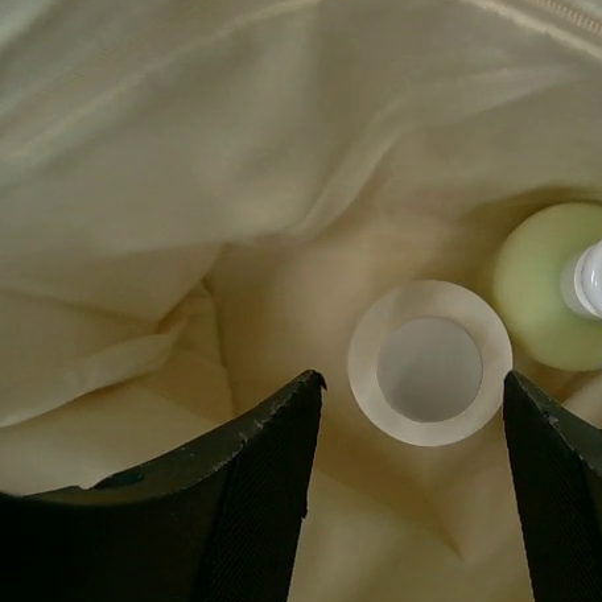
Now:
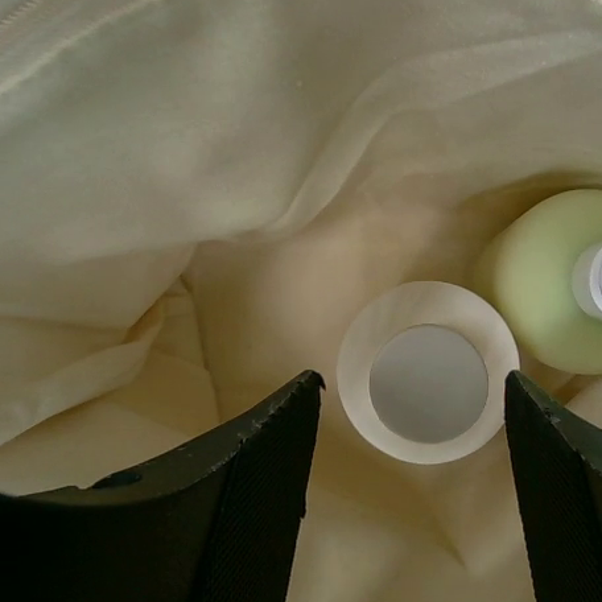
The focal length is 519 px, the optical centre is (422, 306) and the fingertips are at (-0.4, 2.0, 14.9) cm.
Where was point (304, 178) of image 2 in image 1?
[324, 186]
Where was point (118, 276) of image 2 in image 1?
[156, 271]
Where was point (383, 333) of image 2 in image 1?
[390, 322]
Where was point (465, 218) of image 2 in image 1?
[467, 229]
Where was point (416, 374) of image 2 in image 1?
[419, 358]
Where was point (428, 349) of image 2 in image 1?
[430, 337]
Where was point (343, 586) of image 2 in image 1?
[347, 566]
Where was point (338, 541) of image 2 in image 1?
[343, 523]
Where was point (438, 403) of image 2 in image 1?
[438, 385]
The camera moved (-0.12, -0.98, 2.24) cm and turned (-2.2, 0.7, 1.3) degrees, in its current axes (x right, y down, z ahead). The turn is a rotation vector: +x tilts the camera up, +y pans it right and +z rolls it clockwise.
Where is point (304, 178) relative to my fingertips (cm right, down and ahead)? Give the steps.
Match in image 1: (324, 186)
Lens distortion: small
Corrected for the turn = (324, 186) rotated by (2.2, -0.7, -1.3) degrees = (313, 167)
Disparity in y = 167 - 178 = -11 px
Pixels from centre = 167 - 306 = -139 px
Depth = (focal length * move down - pixels from centre * move ahead) / disparity = (519 * (-0.98) - (-139) * 2.24) / (-11) = (-508.62 - (-311.36)) / (-11) = -197.26 / (-11) = 17.9 cm
Right of the camera = (x - centre x) * depth / focal length = (304 - 422) * 17.9 / 519 = -4.1 cm
Down from the camera = (y - centre y) * depth / focal length = (178 - 306) * 17.9 / 519 = -4.4 cm
Offset = (right, down, depth) - fingertips = (-4.1, -4.4, 17.9) - (-0.4, 2.0, 14.9) = (-3.7, -6.4, 3.0) cm
Between the fingers? no
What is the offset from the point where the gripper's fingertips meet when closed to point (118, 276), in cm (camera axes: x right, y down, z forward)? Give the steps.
Match in image 1: (156, 271)
Lens distortion: small
Corrected for the turn = (156, 271) rotated by (2.2, -0.7, -1.3) degrees = (146, 257)
Disparity in x = 146 - 118 = 28 px
Pixels from centre = 146 - 422 = -276 px
Depth = (focal length * move right - pixels from centre * move ahead) / disparity = (519 * (-0.12) - (-276) * 2.24) / 28 = (-62.28 - (-618.24)) / 28 = 555.96 / 28 = 19.9 cm
Right of the camera ~ -11.8 cm
Down from the camera ~ -1.2 cm
Offset = (right, down, depth) - fingertips = (-11.8, -1.2, 19.9) - (-0.4, 2.0, 14.9) = (-11.4, -3.2, 5.0) cm
Between the fingers? no
